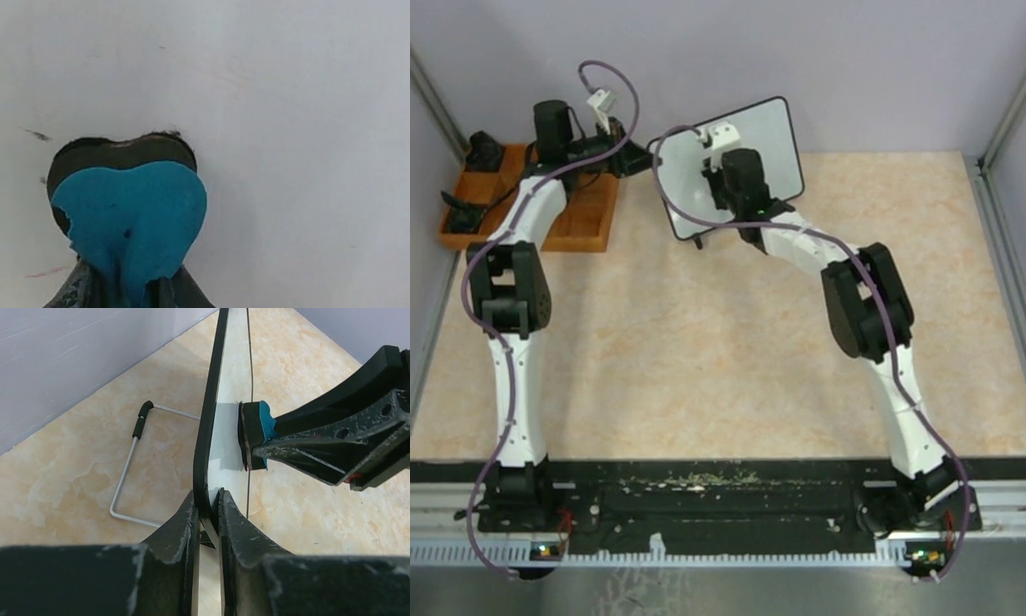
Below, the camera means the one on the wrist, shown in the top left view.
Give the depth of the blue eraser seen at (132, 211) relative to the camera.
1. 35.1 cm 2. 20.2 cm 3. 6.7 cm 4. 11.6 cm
4. 11.6 cm

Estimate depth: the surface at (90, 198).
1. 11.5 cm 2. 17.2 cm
1. 11.5 cm

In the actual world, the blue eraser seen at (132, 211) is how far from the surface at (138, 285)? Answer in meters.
0.019 m.

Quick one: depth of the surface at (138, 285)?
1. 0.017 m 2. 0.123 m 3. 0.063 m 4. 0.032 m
2. 0.123 m

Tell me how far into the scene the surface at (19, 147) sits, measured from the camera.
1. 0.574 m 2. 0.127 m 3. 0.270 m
2. 0.127 m

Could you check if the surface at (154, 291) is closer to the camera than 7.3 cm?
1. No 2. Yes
1. No

